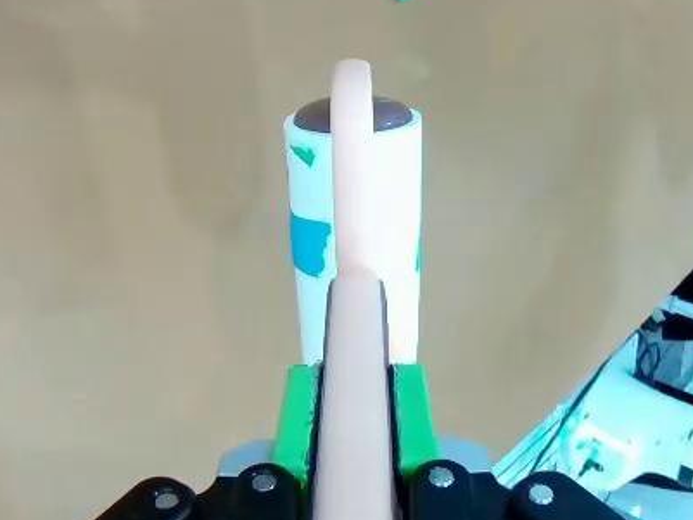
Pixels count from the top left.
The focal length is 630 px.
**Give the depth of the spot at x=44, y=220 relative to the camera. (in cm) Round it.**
I'd say 25 cm.

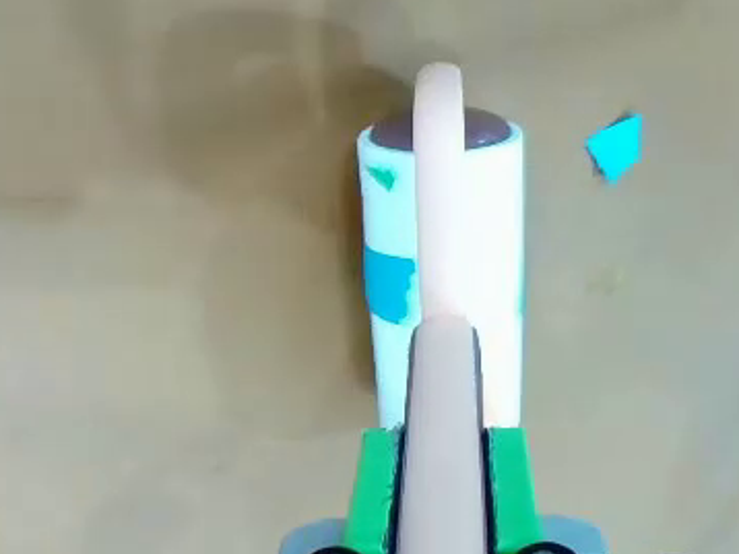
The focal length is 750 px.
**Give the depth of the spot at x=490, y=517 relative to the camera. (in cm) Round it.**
I'd say 12 cm.

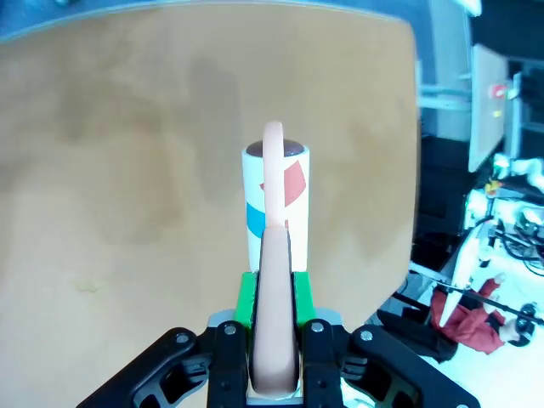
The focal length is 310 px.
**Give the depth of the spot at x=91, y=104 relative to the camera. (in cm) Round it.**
I'd say 20 cm.

